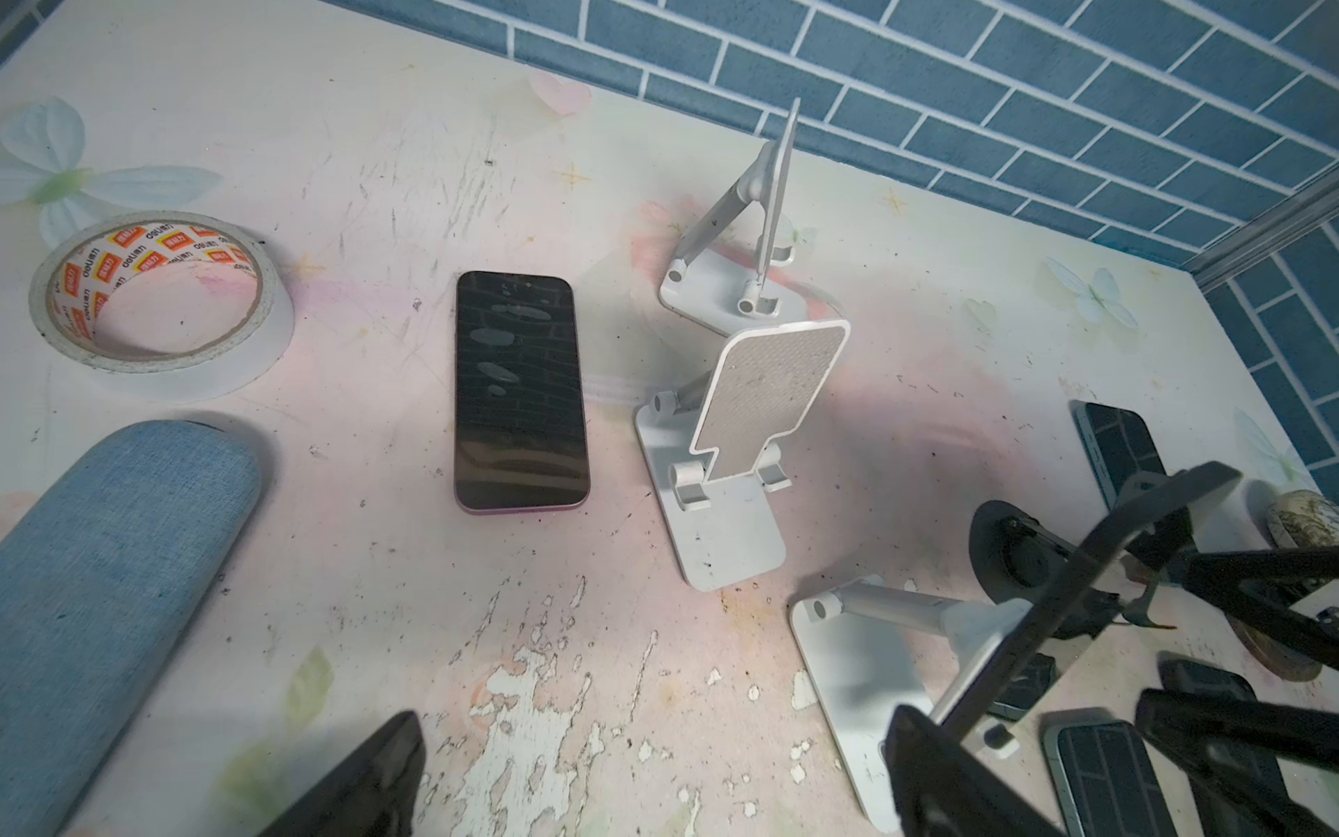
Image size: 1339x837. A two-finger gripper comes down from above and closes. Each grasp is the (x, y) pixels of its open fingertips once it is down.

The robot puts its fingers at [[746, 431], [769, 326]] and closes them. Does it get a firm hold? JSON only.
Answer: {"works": true}

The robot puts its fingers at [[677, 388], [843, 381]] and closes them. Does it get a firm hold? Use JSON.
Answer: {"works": true}

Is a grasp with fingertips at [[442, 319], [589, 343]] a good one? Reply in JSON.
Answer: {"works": true}

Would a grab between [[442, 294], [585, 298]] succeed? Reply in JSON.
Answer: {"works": false, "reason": "off_balance"}

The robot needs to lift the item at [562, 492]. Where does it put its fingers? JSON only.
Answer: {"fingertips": [[440, 384], [595, 385]]}

